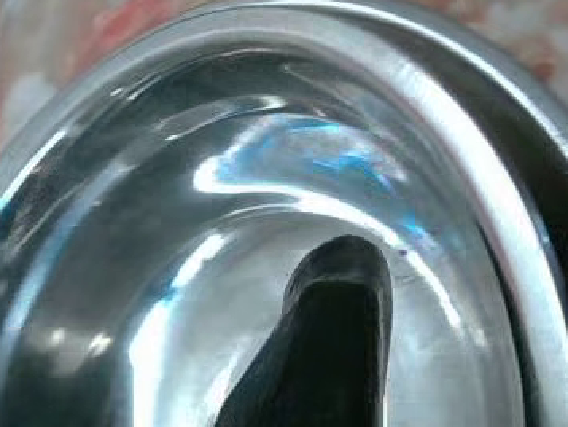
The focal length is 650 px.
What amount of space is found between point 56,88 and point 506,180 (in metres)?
0.196

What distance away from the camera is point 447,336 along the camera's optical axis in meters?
0.128

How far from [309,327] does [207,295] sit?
9.7cm

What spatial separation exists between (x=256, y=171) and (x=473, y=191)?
0.261 feet

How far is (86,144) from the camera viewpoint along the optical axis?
6.15 inches

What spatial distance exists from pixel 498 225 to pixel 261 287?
0.088 m

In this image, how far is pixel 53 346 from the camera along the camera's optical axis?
169 mm

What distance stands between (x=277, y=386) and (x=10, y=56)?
240 mm

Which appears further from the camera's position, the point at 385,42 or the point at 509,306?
the point at 385,42

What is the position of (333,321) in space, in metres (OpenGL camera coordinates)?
(0.006, -0.012, -0.072)

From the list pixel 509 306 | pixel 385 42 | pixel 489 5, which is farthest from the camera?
pixel 489 5

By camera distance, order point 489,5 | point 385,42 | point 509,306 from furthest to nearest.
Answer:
point 489,5 > point 385,42 > point 509,306

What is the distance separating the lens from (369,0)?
13.3 centimetres

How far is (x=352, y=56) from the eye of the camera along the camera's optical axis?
0.102 meters

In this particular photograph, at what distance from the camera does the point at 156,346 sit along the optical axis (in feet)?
0.557

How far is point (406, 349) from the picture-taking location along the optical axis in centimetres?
13.2

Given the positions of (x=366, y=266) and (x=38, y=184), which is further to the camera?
(x=38, y=184)

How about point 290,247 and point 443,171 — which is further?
point 290,247

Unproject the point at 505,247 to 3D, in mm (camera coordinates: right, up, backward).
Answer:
(28, -4, -77)

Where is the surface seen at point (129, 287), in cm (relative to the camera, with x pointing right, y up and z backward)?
(-3.9, -1.9, -17.2)

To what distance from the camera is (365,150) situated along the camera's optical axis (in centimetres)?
13.3

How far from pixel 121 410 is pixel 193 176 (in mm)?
62

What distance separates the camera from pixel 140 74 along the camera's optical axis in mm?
143
